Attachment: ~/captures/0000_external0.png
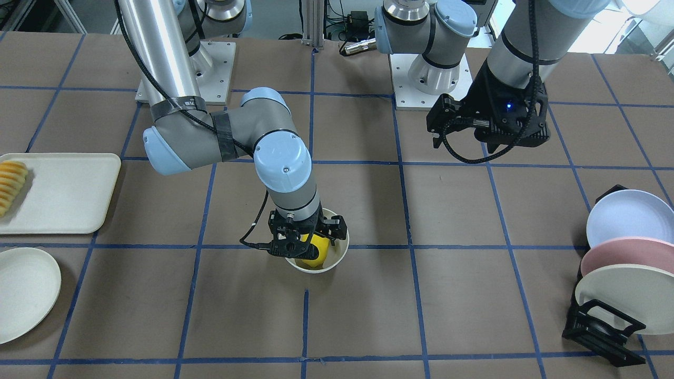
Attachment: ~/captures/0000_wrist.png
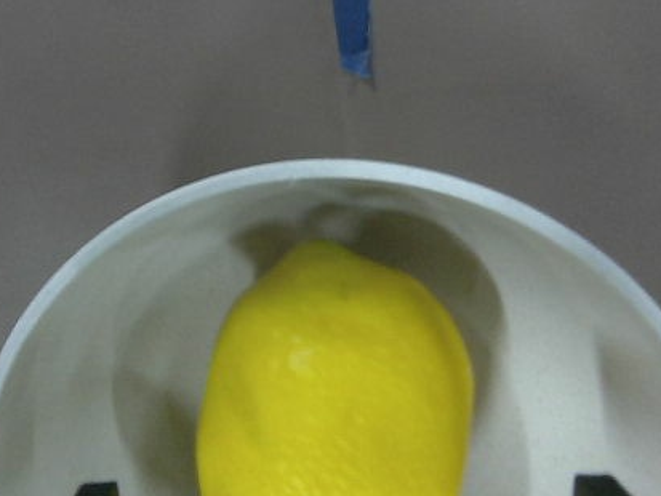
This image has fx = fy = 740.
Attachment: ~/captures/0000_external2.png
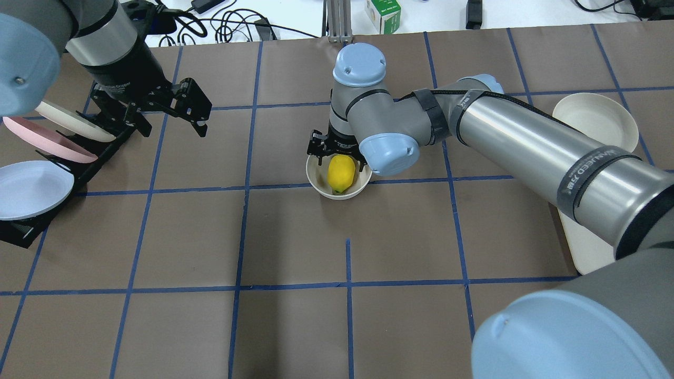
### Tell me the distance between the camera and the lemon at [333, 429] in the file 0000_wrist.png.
6.0 inches

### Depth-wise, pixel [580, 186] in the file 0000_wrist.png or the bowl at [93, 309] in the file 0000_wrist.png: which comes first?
the bowl at [93, 309] in the file 0000_wrist.png

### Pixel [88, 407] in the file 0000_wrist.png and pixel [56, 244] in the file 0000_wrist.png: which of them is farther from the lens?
pixel [56, 244] in the file 0000_wrist.png

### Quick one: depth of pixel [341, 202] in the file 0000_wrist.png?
7.8 inches

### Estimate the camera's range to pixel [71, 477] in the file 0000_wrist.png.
7.0 inches

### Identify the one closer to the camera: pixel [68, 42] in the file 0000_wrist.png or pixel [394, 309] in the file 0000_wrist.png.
pixel [394, 309] in the file 0000_wrist.png

